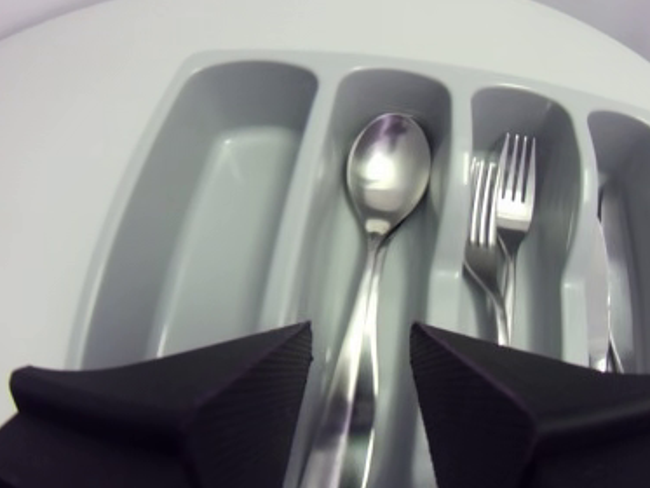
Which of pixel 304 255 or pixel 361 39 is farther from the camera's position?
pixel 361 39

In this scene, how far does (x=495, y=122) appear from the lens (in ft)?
0.628

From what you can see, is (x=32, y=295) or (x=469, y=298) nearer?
(x=469, y=298)

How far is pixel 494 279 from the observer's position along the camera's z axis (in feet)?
0.598

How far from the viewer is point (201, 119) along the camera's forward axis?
213 millimetres

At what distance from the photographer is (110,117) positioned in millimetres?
268

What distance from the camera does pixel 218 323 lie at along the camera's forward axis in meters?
0.193

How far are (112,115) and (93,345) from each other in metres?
0.201

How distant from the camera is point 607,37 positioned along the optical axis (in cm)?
28.1

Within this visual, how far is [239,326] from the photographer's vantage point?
7.51 inches

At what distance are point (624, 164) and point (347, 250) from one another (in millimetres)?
177

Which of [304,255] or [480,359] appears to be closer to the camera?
[480,359]

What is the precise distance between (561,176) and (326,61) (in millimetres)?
134

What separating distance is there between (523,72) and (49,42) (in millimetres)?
509

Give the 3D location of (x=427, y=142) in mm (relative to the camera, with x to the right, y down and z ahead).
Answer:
(54, -54, 200)

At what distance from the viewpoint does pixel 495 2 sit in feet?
0.993

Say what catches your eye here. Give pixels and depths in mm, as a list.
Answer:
- knife (603, 284): 174 mm
- spoon (379, 196): 199 mm

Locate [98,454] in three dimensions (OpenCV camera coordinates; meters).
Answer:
(-0.029, 0.027, 0.039)
